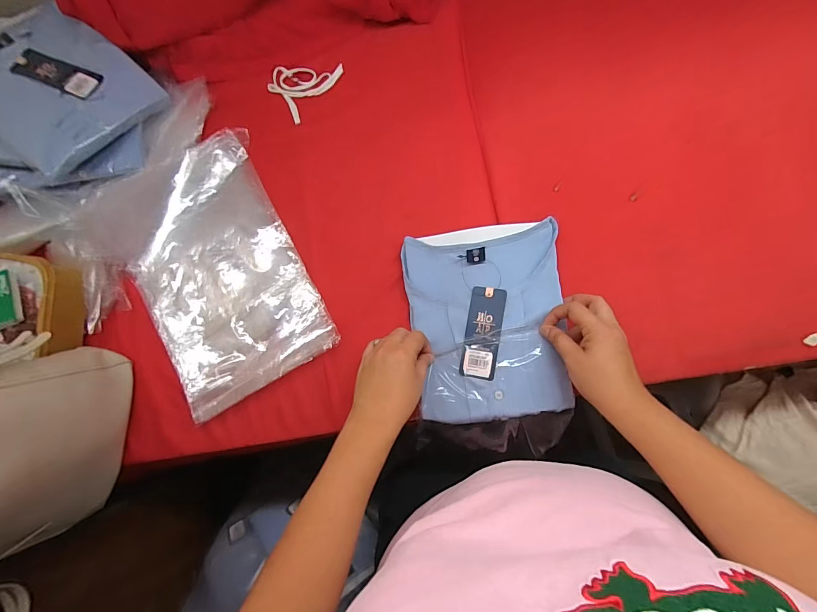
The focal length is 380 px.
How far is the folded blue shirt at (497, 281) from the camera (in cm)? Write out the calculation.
Opposite edges: (477, 228), (502, 420)
Physical size: about 26.2 cm
Apparent size = sqrt((502 - 477)^2 + (420 - 228)^2) = 194 px
Depth = focal length * physical size / apparent size = 380 * 26.2 / 194 = 51.3 cm
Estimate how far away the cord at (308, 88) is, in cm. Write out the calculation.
Opposite edges: (266, 84), (335, 84)
Physical size: about 11.5 cm
Apparent size = 335 - 266 = 69 px
Depth = focal length * physical size / apparent size = 380 * 11.5 / 69 = 63.3 cm
